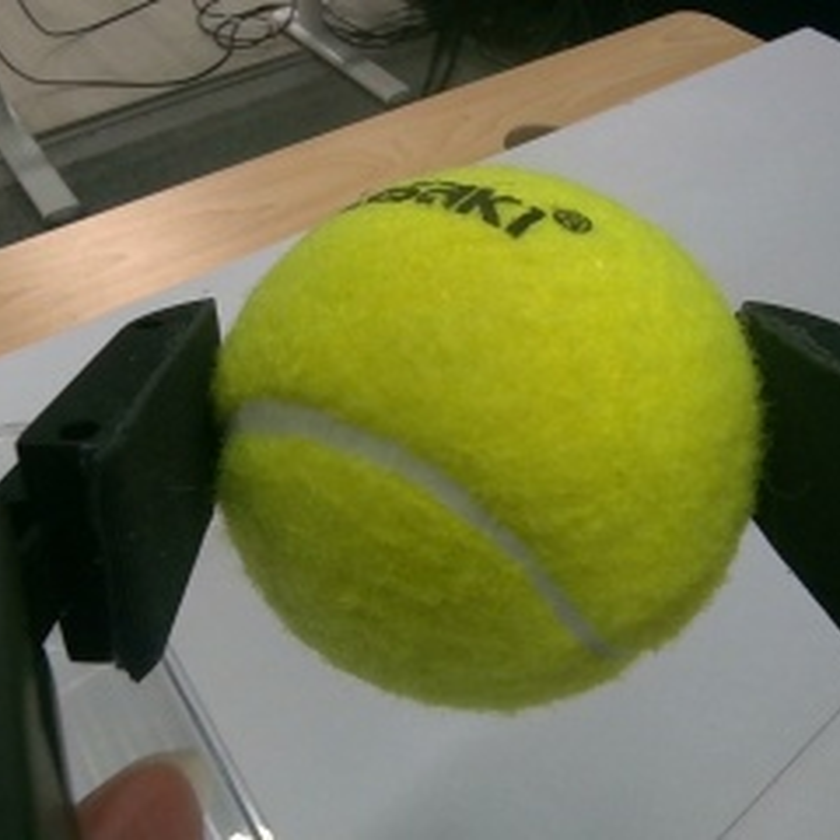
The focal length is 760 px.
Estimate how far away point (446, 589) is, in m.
0.081
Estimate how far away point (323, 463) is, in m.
0.083
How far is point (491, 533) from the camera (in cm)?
7.8
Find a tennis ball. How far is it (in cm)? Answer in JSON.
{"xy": [488, 432], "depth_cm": 7.6}
